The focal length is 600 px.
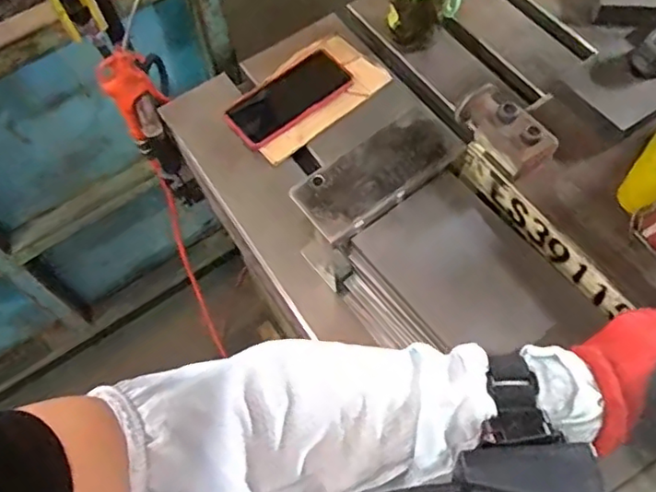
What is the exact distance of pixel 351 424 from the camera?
1.086 feet

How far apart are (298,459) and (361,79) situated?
578 millimetres

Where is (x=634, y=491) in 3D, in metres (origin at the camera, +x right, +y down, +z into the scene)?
(0.276, 0.221, 0.556)

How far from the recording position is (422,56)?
0.836 m

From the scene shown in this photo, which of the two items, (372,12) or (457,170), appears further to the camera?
(372,12)

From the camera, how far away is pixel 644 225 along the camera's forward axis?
51.4 cm

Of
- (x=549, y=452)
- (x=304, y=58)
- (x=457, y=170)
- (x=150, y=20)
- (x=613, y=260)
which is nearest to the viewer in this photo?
(x=549, y=452)

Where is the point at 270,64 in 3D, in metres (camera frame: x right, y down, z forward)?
(-0.081, -0.254, 0.833)

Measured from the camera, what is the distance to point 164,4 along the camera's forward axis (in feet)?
3.421

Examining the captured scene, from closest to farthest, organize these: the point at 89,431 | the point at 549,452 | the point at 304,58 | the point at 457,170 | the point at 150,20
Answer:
the point at 89,431, the point at 549,452, the point at 457,170, the point at 304,58, the point at 150,20

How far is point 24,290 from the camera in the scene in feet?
4.245

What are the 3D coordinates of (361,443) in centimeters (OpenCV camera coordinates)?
(1.8, 10.9, 33.3)

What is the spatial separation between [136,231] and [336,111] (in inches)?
32.67

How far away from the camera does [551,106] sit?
60.0 centimetres

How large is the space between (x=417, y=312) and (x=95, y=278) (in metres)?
1.131

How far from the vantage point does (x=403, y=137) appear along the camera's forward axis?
1.953 feet

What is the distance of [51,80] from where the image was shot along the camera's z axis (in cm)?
100.8

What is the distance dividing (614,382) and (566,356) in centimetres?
2.7

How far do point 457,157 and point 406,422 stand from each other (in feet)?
1.148

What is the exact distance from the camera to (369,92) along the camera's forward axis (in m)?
0.793

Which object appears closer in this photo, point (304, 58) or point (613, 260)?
point (613, 260)

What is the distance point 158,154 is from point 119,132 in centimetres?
36.7

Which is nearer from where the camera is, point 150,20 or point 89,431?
point 89,431
